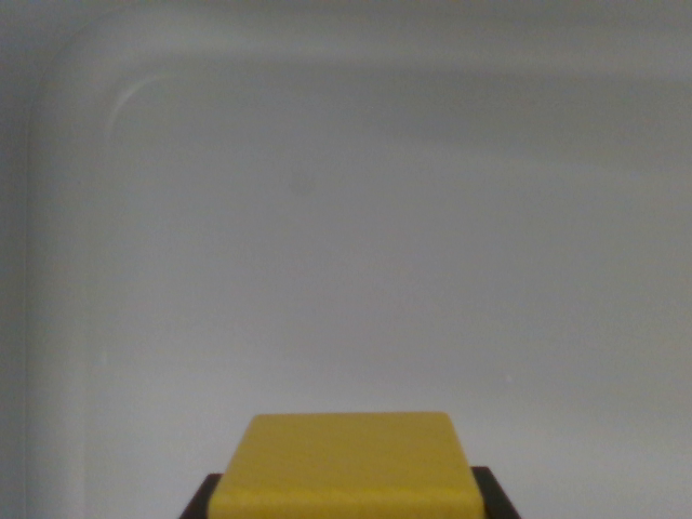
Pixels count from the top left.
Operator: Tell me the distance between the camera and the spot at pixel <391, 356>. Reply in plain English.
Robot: 384 mm, roughly.
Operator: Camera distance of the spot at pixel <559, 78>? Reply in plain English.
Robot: Roughly 368 mm.
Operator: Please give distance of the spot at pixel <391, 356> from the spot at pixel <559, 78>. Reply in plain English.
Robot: Roughly 182 mm in a straight line.
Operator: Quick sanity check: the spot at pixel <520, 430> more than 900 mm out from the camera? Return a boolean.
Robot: False
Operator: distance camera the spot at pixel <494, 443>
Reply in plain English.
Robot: It's roughly 388 mm from the lens.
